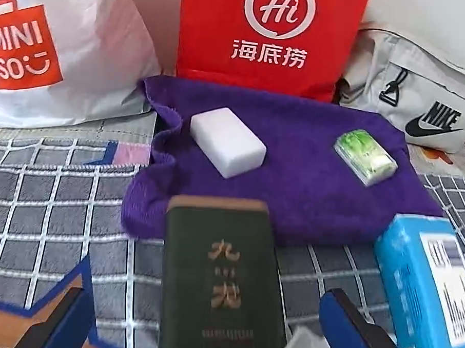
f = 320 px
<question>i need to know: does the fuzzy purple towel at (295, 184) go farther from the camera or closer to the camera when it's moved to the glossy blue packet?</question>
<answer>Closer</answer>
<question>Vertical direction only, in the image: which way is the small green tissue pack from the dark green book, up or down?</question>
<answer>Up</answer>
<question>Is the smooth white rectangular sponge block at (228, 148) too wide for the jaws at an opening of 40 mm?</question>
<answer>Yep</answer>
